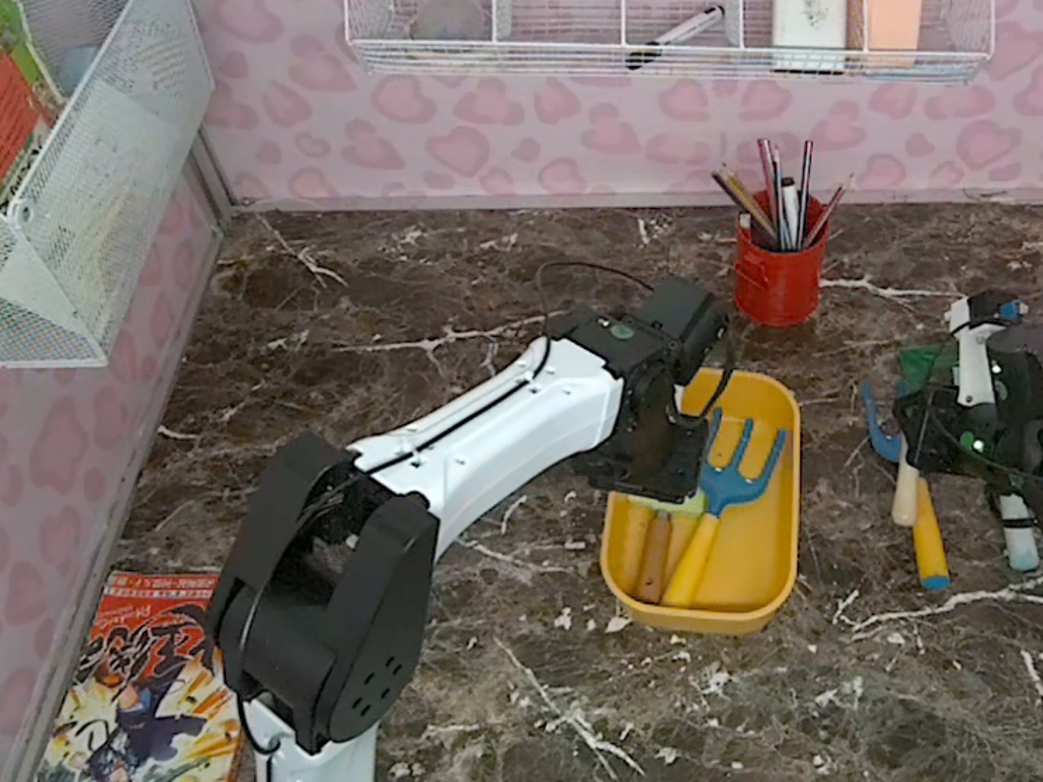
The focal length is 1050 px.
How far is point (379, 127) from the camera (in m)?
1.195
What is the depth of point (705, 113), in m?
1.183
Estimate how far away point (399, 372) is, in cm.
109.0
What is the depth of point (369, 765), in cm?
60.0
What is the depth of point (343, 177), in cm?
125.3
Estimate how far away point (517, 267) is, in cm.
118.4
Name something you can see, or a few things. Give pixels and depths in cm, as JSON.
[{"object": "pen on shelf", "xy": [711, 17], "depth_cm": 100.7}, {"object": "red pencil cup", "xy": [776, 266], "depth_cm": 107.1}]
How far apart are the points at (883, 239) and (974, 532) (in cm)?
37.0
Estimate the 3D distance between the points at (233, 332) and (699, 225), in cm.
52.3
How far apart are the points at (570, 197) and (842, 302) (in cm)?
35.3
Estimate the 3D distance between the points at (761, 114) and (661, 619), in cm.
56.7
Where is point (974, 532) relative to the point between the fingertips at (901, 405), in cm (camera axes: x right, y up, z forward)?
7.7, -12.2, 4.8
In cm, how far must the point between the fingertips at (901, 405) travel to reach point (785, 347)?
20.9
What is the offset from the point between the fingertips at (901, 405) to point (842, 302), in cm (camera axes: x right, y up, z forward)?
-1.3, 8.6, 23.0
